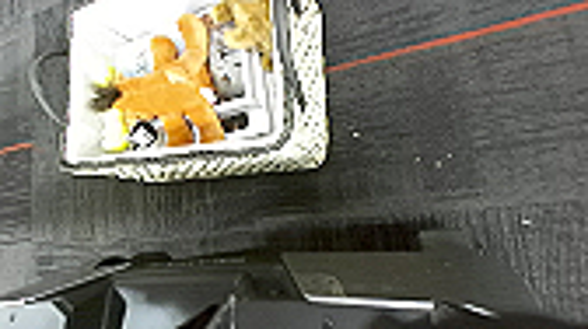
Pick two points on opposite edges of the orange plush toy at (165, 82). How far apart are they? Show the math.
Physical span ≈ 12.9 cm
Opposite edges: (121, 89), (208, 77)
Span in the image = sqrt((208 - 121)^2 + (89 - 77)^2) = 88 px
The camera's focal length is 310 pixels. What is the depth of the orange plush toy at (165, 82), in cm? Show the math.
Distance from the camera = focal length * physical span / span in the image = 310 * 12.9 / 88 = 45.4 cm
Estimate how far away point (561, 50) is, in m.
0.403
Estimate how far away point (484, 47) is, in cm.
43.7
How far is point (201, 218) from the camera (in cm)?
58.2
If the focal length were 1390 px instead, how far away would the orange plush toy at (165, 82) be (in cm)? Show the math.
Distance from the camera = focal length * physical span / span in the image = 1390 * 12.9 / 88 = 203.8 cm
